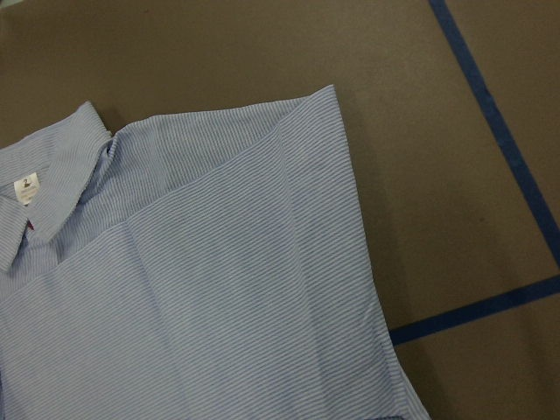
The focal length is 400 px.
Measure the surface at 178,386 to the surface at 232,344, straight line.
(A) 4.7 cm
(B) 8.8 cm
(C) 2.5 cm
A
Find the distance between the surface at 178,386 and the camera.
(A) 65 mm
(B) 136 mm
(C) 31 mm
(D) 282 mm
D
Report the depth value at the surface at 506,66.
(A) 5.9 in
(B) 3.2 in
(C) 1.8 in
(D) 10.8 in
D
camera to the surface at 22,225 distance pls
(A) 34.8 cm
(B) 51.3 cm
A
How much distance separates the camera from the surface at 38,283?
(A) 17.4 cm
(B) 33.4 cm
B
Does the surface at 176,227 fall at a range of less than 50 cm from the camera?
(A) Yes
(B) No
A
